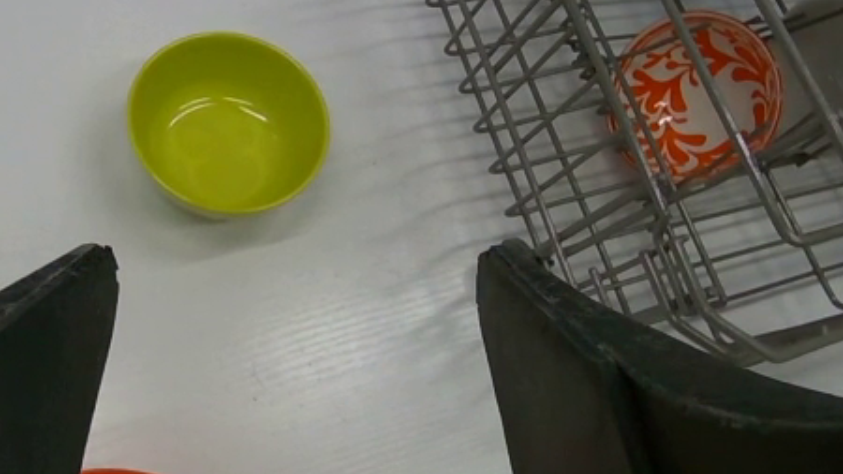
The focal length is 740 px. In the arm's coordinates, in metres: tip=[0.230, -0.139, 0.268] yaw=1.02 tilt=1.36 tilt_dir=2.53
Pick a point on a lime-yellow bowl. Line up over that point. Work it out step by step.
Lime-yellow bowl: at (229, 118)
Going straight down, the gripper lands at: (188, 431)
Offset right in the image ≈ 0.010 m
Offset up in the image ≈ 0.184 m
Image right, in the arm's axes = (cos(yaw), sin(yaw)) = (cos(1.02), sin(1.02)) = (0.523, 0.852)
Image up, in the arm's axes = (-sin(yaw), cos(yaw)) = (-0.852, 0.523)
Move = offset right × image right + offset up × image up = 0.010 × (0.523, 0.852) + 0.184 × (-0.852, 0.523) = (-0.152, 0.105) m
Target = tip + move = (0.230, -0.139) + (-0.152, 0.105) = (0.078, -0.034) m
Distance to move = √((-0.152)² + 0.105²) = 0.185 m
Lined up before moving (within 0.02 m)? 0.185 ≥ 0.02, so no
